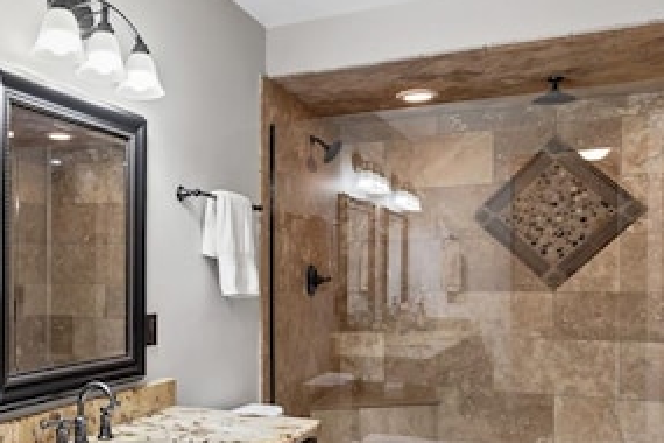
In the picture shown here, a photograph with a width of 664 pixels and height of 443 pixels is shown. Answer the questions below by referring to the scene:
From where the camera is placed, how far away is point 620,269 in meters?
4.01

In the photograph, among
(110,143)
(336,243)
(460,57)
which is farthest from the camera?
(336,243)

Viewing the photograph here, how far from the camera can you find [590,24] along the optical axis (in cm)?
306

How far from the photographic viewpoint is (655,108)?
3.99m

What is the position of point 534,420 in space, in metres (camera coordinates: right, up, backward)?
(1.05, -1.07, -4.02)

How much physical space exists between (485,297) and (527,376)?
473 mm

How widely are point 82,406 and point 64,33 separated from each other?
101cm

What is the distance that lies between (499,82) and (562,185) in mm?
756

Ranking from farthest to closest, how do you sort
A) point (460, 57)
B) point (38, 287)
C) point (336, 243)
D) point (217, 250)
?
point (336, 243), point (460, 57), point (217, 250), point (38, 287)

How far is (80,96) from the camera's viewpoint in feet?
6.59

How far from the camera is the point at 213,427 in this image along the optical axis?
2146 mm

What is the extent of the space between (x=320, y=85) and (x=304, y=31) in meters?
0.28

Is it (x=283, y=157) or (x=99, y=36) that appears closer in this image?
(x=99, y=36)

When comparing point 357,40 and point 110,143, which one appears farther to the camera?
point 357,40

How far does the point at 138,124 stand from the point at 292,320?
151 cm

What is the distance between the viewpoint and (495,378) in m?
4.07

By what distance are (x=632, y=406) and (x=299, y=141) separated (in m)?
2.15

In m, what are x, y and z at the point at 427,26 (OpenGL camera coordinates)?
(0.37, 0.80, -3.23)

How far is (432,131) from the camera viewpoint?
413 centimetres

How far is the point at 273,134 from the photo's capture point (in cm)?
347

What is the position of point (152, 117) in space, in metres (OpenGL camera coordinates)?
(-0.62, 0.36, -2.43)

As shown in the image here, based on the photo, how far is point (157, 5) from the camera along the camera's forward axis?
250cm

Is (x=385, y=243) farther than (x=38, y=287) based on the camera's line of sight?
Yes
